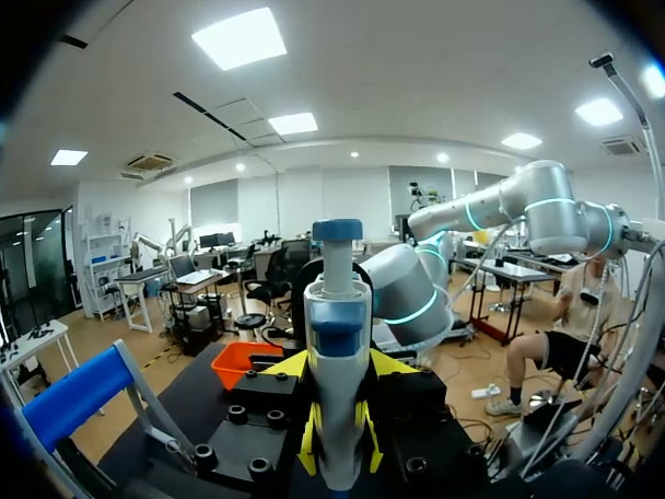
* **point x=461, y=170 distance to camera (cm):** 507.1
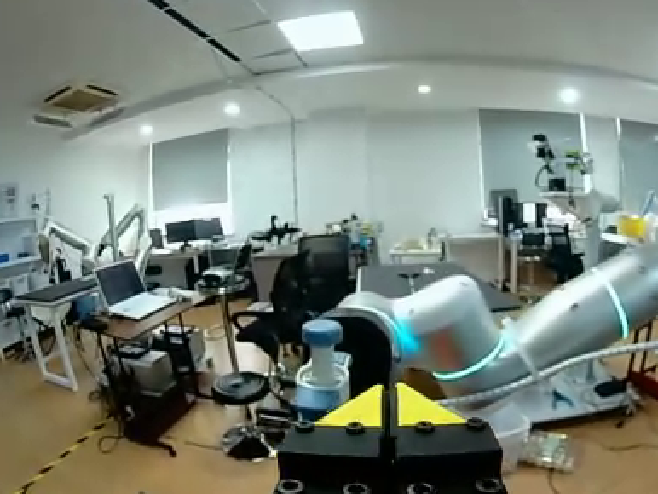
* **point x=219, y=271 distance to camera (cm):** 232.4
